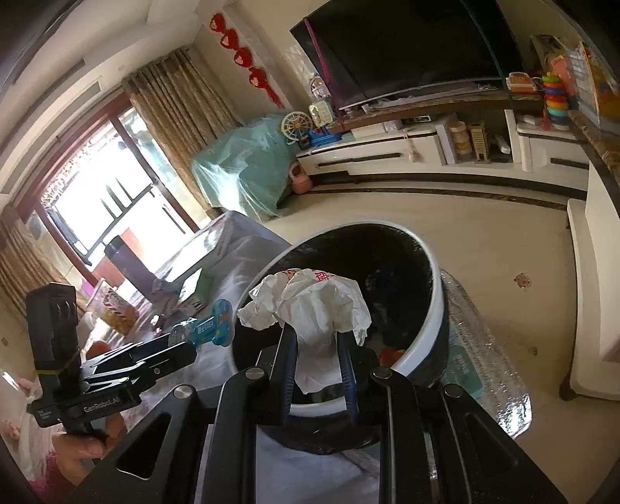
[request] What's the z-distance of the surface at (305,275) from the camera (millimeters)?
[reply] 129 mm
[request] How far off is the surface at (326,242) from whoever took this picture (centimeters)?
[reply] 25.7 cm
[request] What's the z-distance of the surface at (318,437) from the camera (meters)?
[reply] 0.119 m
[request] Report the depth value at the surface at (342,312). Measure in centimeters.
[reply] 11.9 cm
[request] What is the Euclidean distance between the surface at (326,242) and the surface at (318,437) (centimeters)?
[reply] 18.9 cm
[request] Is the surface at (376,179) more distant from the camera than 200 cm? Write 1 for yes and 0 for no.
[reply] 0
